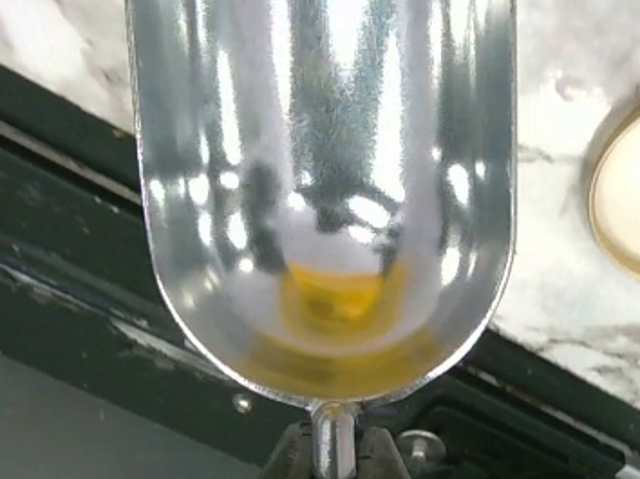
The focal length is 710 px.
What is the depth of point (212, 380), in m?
0.37
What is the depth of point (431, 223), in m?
0.12
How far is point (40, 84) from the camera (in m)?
0.28
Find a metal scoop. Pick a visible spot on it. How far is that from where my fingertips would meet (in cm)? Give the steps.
Where the fingertips would meet: pixel (344, 441), depth ≈ 14.9 cm
Metal scoop: pixel (322, 53), depth ≈ 10.9 cm
Forward = object depth - fingertip depth = 10.9 - 14.9 = -4.0 cm
Right of the fingertips ≈ -0.2 cm
Down from the fingertips ≈ -6.5 cm
Distance = √(forward² + right² + down²) = √((-4.0)² + (-0.2)² + (-6.5)²) = 7.6 cm
